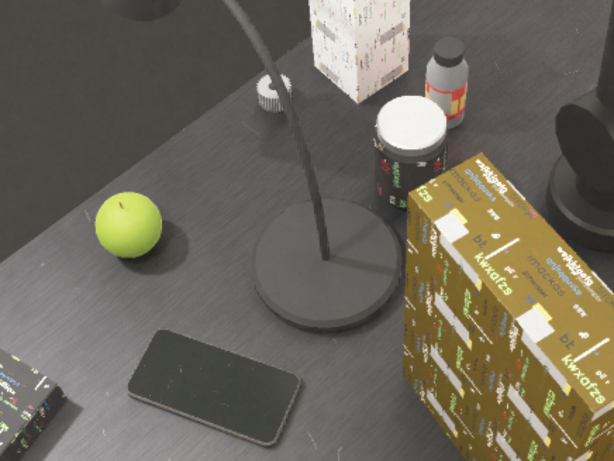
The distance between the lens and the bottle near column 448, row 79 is 976 mm.
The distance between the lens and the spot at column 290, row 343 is 914 mm.
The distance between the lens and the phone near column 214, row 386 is 886 mm.
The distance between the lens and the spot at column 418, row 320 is 764 mm.
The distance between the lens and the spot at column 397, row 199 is 972 mm.
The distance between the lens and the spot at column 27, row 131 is 2056 mm.
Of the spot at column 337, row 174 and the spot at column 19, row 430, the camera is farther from the spot at column 337, row 174.
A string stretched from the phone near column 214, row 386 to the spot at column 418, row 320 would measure 223 mm.
